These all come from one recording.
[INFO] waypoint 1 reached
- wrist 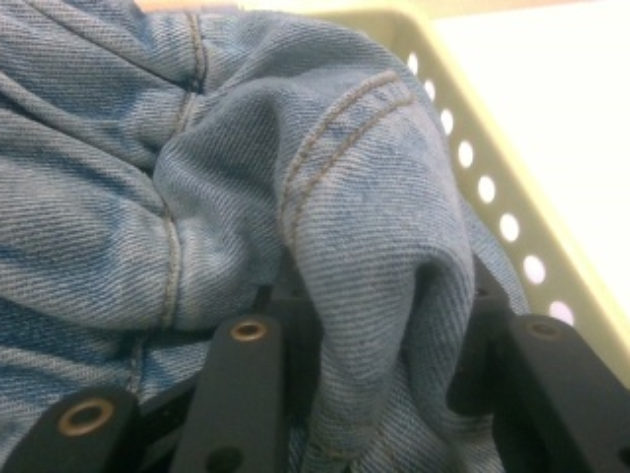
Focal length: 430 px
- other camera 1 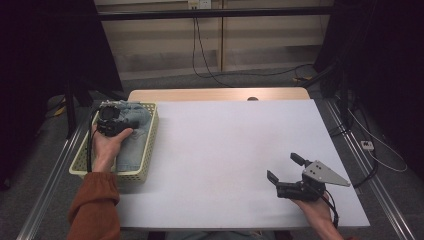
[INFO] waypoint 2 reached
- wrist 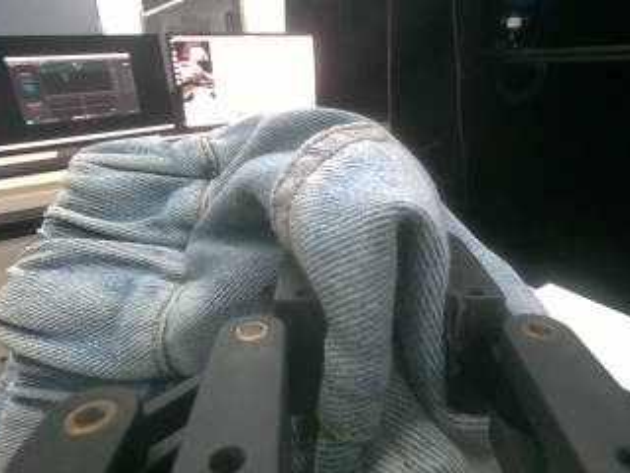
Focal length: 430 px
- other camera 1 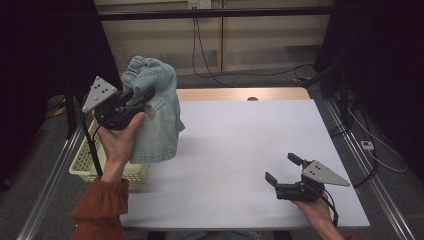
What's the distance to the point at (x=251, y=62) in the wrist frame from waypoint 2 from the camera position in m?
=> ~1.721 m.
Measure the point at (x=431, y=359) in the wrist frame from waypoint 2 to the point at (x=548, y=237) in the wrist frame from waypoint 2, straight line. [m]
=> ~1.537 m.
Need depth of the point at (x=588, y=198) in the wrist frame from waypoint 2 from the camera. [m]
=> ~1.275 m.
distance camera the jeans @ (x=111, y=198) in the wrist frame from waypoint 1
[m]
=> ~0.100 m.
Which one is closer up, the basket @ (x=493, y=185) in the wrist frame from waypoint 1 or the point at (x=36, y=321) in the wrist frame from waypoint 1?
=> The point at (x=36, y=321) in the wrist frame from waypoint 1.
